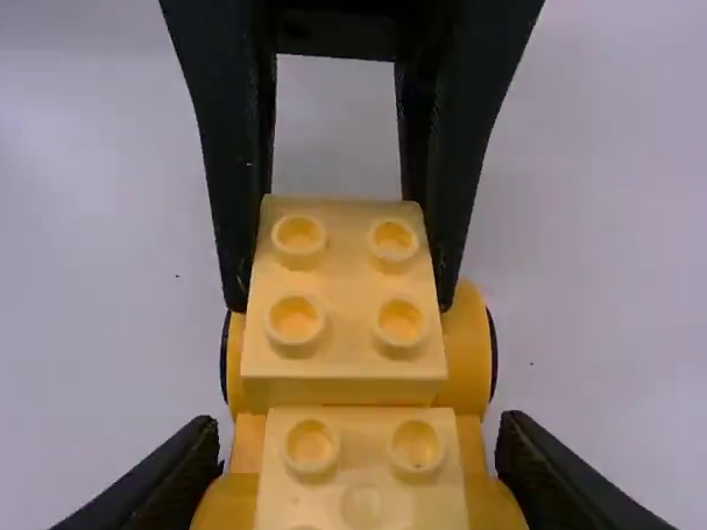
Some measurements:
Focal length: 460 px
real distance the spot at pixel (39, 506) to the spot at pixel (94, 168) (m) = 0.12
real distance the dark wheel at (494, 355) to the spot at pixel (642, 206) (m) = 0.11
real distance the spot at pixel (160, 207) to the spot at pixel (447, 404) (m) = 0.12
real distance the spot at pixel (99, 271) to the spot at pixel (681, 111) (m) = 0.25
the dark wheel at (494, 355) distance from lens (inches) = 4
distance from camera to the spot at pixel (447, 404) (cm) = 9
